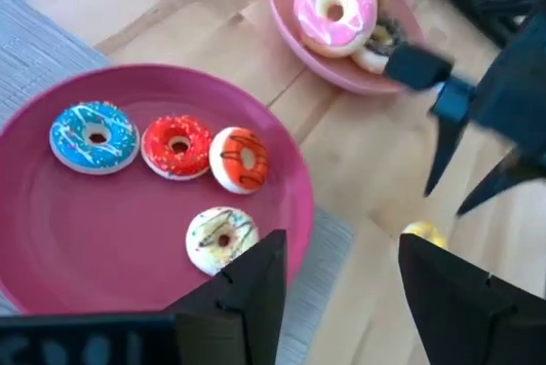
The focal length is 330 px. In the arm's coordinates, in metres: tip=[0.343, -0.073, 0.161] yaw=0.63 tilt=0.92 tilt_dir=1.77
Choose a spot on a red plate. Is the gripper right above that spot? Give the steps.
Red plate: at (89, 236)
Spot straight below the gripper: (230, 303)
Error right in the image ≈ -0.093 m
Error up in the image ≈ 0.034 m
Image right, in the arm's axes = (cos(yaw), sin(yaw)) = (cos(0.63), sin(0.63)) = (0.808, 0.589)
Image up, in the arm's axes = (-sin(yaw), cos(yaw)) = (-0.589, 0.808)
Move = error right × image right + error up × image up = -0.093 × (0.808, 0.589) + 0.034 × (-0.589, 0.808) = (-0.095, -0.027) m
Target = tip + move = (0.343, -0.073) + (-0.095, -0.027) = (0.248, -0.100) m
Distance to move = √((-0.095)² + (-0.027)²) = 0.099 m
Lined up (within 0.02 m)? 0.099 ≥ 0.02, so no
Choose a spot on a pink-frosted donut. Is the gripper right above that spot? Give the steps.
Pink-frosted donut: at (336, 21)
Spot straight below the gripper: (230, 303)
Error right in the image ≈ 0.058 m
Error up in the image ≈ 0.257 m
Image right, in the arm's axes = (cos(yaw), sin(yaw)) = (cos(0.63), sin(0.63)) = (0.808, 0.589)
Image up, in the arm's axes = (-sin(yaw), cos(yaw)) = (-0.589, 0.808)
Move = error right × image right + error up × image up = 0.058 × (0.808, 0.589) + 0.257 × (-0.589, 0.808) = (-0.105, 0.242) m
Target = tip + move = (0.343, -0.073) + (-0.105, 0.242) = (0.238, 0.169) m
Distance to move = √((-0.105)² + 0.242²) = 0.264 m
Lined up (within 0.02 m)? 0.264 ≥ 0.02, so no
